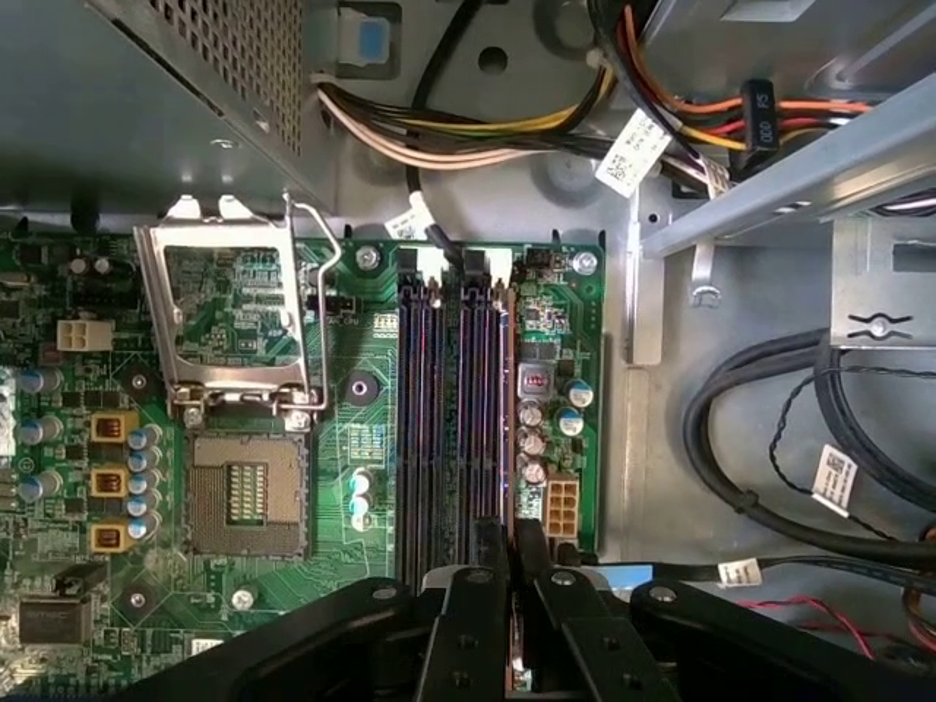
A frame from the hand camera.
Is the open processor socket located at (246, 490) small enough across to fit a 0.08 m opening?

Yes

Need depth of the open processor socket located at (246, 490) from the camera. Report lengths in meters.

0.194

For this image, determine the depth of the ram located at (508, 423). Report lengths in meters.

0.182

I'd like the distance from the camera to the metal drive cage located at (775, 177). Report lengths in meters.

0.109

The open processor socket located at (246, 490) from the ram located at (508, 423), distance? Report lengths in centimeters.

9.2

